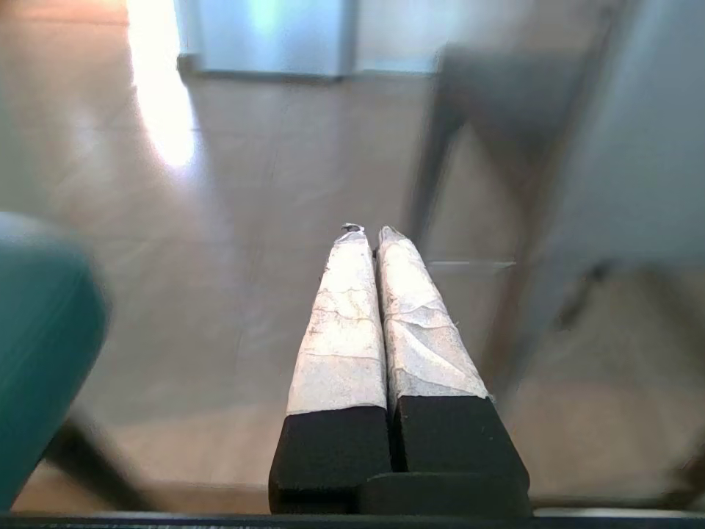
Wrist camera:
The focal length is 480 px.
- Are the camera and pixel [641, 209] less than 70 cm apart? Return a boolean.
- True
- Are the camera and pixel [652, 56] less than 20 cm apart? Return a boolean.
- False
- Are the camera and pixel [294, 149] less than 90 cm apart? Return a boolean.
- False
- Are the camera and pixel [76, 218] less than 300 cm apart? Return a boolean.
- True
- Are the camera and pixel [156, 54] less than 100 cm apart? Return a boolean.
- False
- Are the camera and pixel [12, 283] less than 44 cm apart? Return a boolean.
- True
